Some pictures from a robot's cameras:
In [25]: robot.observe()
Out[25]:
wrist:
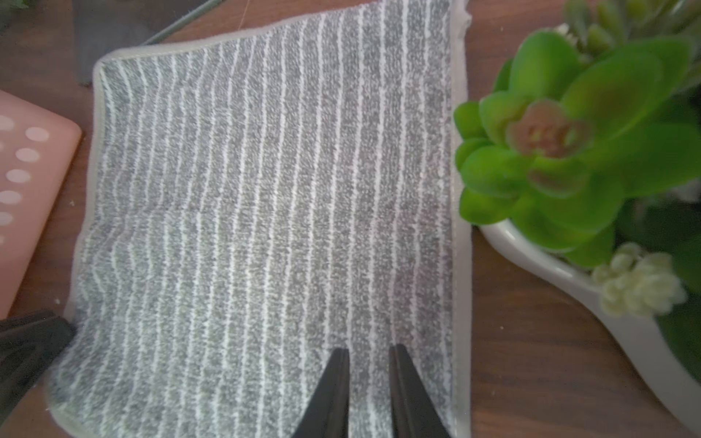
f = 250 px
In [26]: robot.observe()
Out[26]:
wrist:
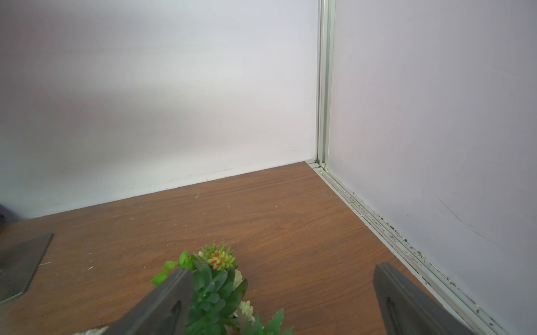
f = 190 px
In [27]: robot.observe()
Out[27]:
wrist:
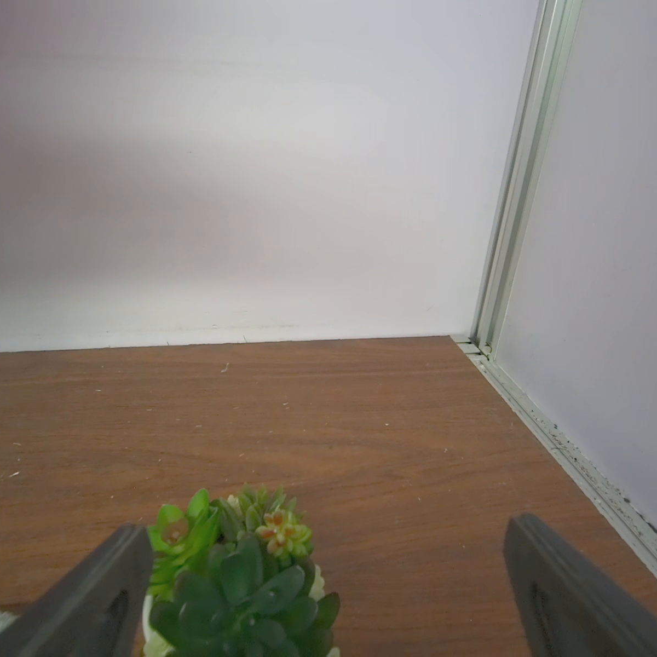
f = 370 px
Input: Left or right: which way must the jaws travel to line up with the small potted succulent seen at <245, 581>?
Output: Left
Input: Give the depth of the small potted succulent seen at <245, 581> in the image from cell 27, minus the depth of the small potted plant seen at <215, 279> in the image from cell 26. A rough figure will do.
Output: -4 centimetres
